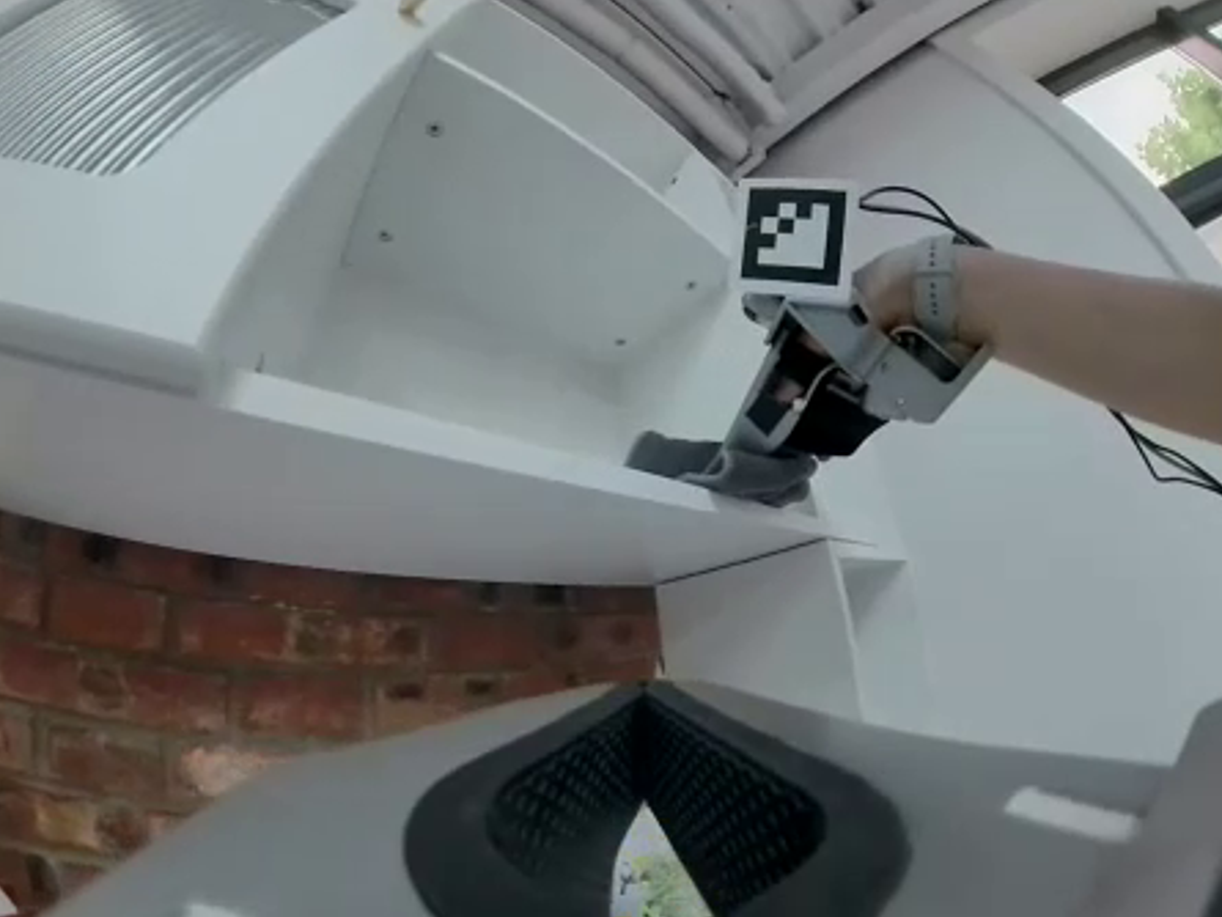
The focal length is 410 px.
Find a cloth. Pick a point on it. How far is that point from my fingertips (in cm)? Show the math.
Where the fingertips would meet: at (678, 673), depth ≈ 11.0 cm
Cloth: at (773, 481), depth ≈ 25.4 cm
Forward = object depth - fingertip depth = 25.4 - 11.0 = 14.4 cm
Right of the fingertips ≈ 6.9 cm
Down from the fingertips ≈ -5.4 cm
Straight-line distance = sqrt(forward^2 + right^2 + down^2) = sqrt(14.4^2 + 6.9^2 + (-5.4)^2) = 16.9 cm
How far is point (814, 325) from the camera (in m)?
0.199
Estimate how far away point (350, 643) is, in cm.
31.9
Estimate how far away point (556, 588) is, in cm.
49.8
